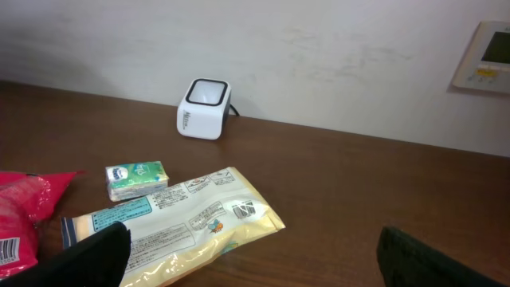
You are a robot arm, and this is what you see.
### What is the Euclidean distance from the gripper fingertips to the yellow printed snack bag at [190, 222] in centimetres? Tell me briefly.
Around 20.9 centimetres, I'd say.

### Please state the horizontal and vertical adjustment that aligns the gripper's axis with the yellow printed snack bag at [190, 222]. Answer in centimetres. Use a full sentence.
Move the gripper 7.0 centimetres to the left and 12.7 centimetres down.

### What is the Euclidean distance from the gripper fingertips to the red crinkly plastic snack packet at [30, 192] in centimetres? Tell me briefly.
Around 29.9 centimetres, I'd say.

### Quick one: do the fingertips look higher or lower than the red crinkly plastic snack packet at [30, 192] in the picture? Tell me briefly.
The fingertips are lower in the picture.

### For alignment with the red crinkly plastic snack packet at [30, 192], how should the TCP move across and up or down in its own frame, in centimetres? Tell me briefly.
Go 23.9 centimetres to the left and 9.2 centimetres down.

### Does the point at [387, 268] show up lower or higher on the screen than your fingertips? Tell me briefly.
In the picture, the point at [387, 268] appears lower than the fingertips.

